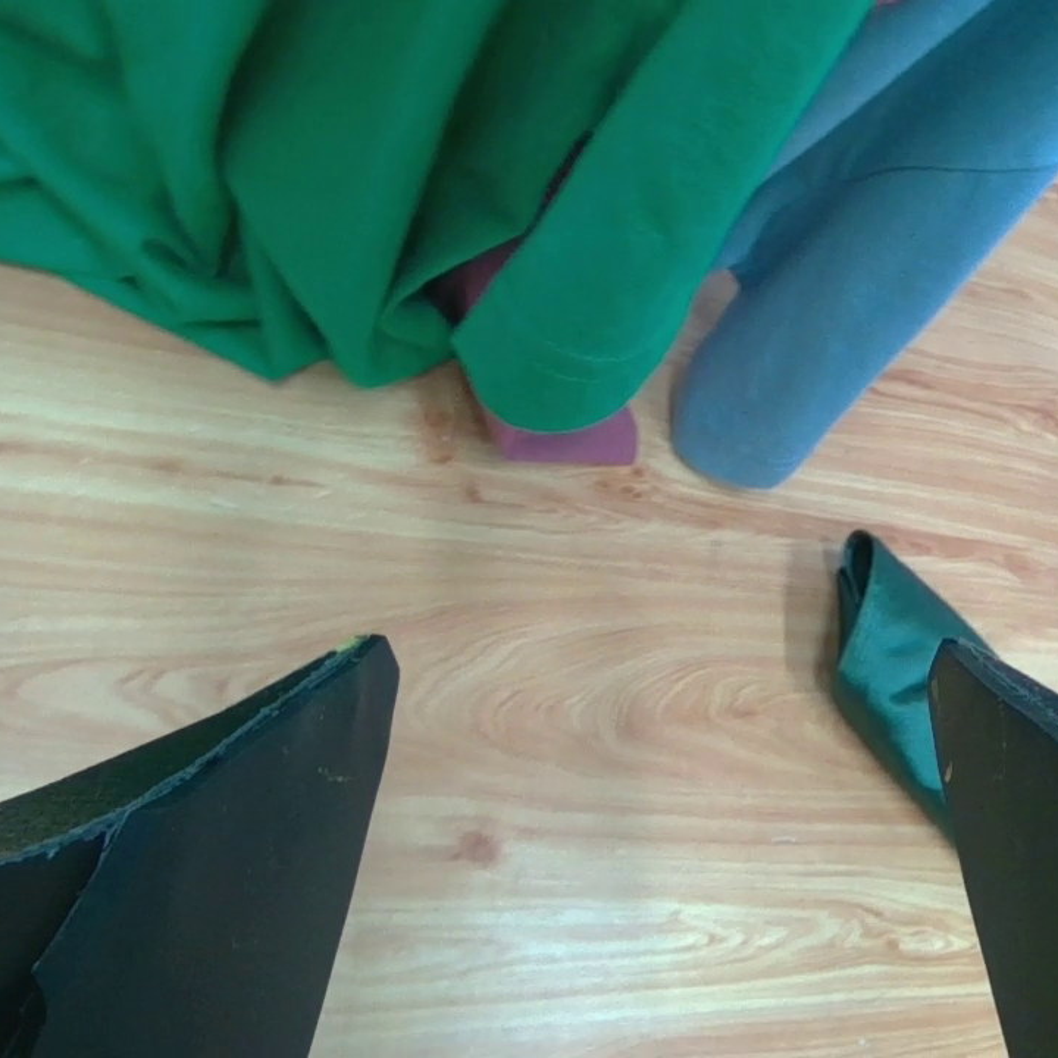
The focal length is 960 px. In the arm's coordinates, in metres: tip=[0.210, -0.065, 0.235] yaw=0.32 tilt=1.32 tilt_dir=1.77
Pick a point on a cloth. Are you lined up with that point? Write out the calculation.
Cloth: at (252, 159)
Where the gripper would land if lowered vertically: (404, 825)
Error right in the picture ≈ -0.087 m
Error up in the picture ≈ 0.174 m
Picture right, in the arm's axes = (cos(yaw), sin(yaw)) = (cos(0.32), sin(0.32)) = (0.949, 0.315)
Picture up, in the arm's axes = (-sin(yaw), cos(yaw)) = (-0.315, 0.949)
Move = error right · picture right + error up · picture up = -0.087 · (0.949, 0.315) + 0.174 · (-0.315, 0.949) = (-0.137, 0.138) m
Target = tip + move = (0.210, -0.065) + (-0.137, 0.138) = (0.073, 0.073) m
Distance to move = √((-0.137)² + 0.138²) = 0.194 m
Lined up (within 0.02 m)? 0.194 ≥ 0.02, so no
